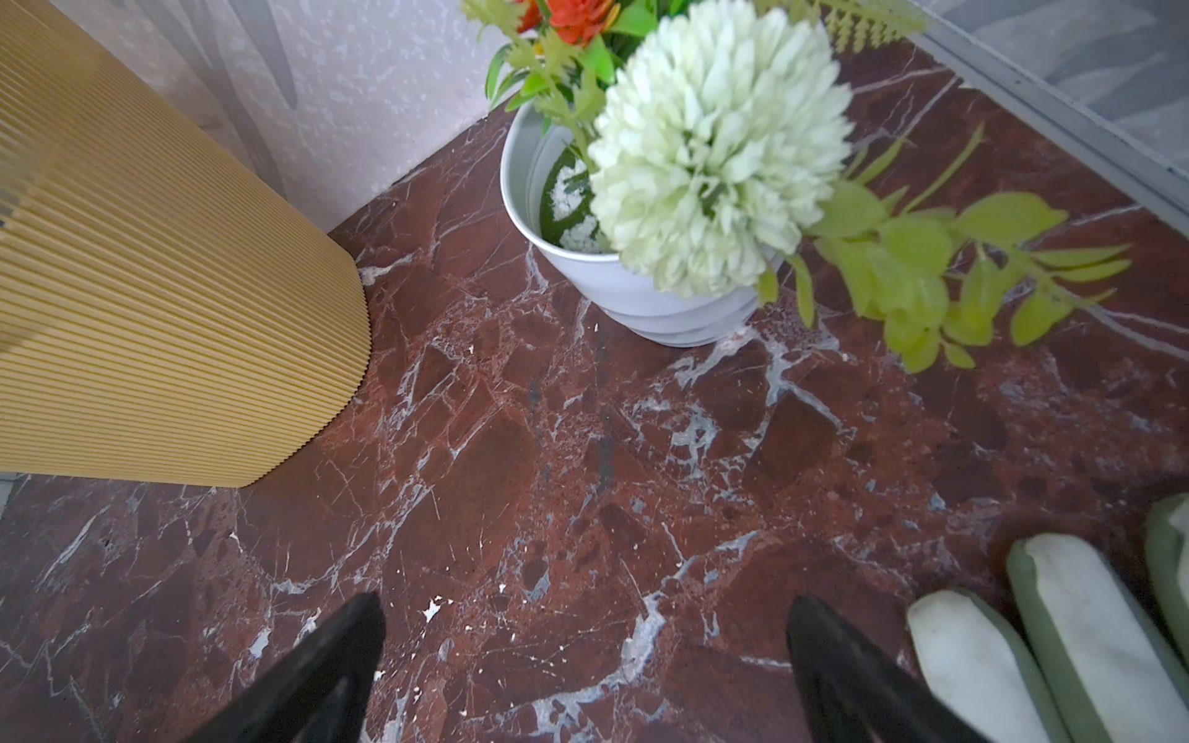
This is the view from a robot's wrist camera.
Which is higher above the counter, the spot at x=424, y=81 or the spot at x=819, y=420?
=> the spot at x=424, y=81
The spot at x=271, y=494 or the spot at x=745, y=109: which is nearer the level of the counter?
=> the spot at x=271, y=494
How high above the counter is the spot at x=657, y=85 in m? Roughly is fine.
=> 0.16 metres
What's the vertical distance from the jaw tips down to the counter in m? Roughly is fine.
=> 0.13 metres
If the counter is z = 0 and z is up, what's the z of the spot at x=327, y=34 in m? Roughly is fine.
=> 0.11 metres
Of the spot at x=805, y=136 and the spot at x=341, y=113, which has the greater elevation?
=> the spot at x=805, y=136
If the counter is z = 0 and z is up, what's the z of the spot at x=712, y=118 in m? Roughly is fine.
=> 0.16 metres
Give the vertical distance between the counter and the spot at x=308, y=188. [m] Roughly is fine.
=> 0.03 metres
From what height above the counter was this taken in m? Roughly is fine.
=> 0.23 metres
